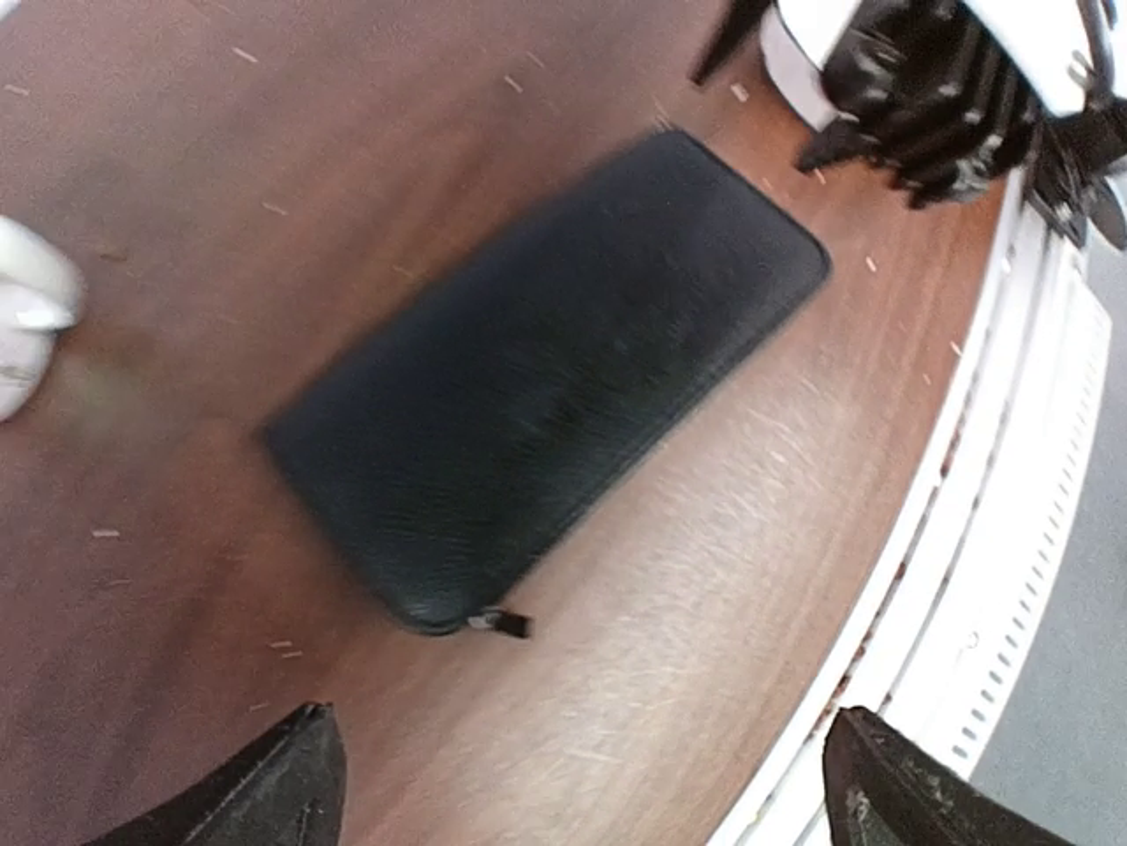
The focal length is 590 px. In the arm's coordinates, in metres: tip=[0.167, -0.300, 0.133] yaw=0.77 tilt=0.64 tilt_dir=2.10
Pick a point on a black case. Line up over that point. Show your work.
Black case: at (467, 432)
Going straight down, the gripper lands at: (526, 644)
Gap right in the picture ≈ -0.024 m
Gap up in the picture ≈ 0.073 m
Picture right, in the arm's axes = (cos(yaw), sin(yaw)) = (cos(0.77), sin(0.77)) = (0.718, 0.696)
Picture up, in the arm's axes = (-sin(yaw), cos(yaw)) = (-0.696, 0.718)
Move = gap right · picture right + gap up · picture up = -0.024 · (0.718, 0.696) + 0.073 · (-0.696, 0.718) = (-0.068, 0.036) m
New position = tip + move = (0.167, -0.300) + (-0.068, 0.036) = (0.099, -0.264) m
Distance to move = √((-0.068)² + 0.036²) = 0.077 m
Lined up already (within 0.02 m)? 0.077 ≥ 0.02, so no
